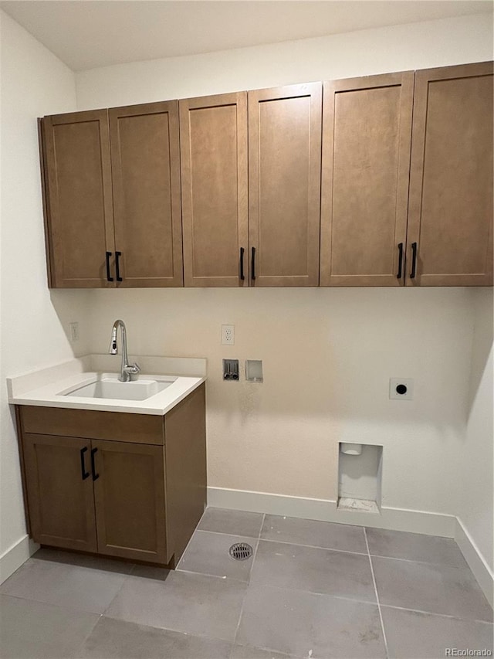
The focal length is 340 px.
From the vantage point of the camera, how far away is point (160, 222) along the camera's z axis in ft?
5.84

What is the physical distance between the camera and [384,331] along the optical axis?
75.8 inches

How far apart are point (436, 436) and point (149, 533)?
1.60 meters

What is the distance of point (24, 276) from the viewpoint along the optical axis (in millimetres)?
1765

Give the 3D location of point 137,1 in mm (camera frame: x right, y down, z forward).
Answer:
(-507, -1510, 1588)

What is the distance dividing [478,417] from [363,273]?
3.16 feet

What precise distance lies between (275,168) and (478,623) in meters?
2.17

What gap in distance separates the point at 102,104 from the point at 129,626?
8.86 feet

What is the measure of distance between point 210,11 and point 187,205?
2.92 ft

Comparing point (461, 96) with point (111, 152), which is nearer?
point (461, 96)

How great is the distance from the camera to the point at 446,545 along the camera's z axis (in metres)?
1.90

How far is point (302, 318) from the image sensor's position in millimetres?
2010

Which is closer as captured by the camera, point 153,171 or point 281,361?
point 153,171

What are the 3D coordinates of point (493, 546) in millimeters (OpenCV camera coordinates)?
(1101, 968, 1536)

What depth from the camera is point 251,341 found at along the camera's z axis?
2090mm

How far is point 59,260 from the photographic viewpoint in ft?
6.23

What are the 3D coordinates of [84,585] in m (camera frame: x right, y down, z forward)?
(-0.77, 1.22, 1.64)

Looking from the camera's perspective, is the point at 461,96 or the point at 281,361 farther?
the point at 281,361

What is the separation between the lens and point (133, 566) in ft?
5.78

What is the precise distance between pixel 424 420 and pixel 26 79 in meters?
2.77

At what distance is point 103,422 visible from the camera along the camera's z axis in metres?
1.64
